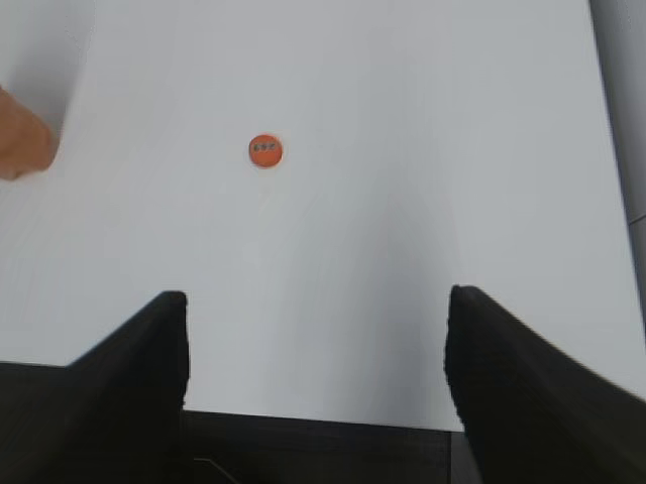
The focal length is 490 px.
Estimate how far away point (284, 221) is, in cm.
43.3
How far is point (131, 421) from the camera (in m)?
0.088
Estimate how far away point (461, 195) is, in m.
0.447
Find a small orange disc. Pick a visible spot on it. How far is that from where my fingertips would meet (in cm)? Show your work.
Where the fingertips would meet: at (320, 327), depth ≈ 12.1 cm
Small orange disc: at (263, 150), depth ≈ 44.5 cm
Ahead = object depth - fingertip depth = 44.5 - 12.1 = 32.4 cm
Right of the fingertips ≈ -5.4 cm
Down from the fingertips ≈ -9.1 cm
Distance = √(ahead² + right² + down²) = √(32.4² + (-5.4)² + (-9.1)²) = 34.1 cm
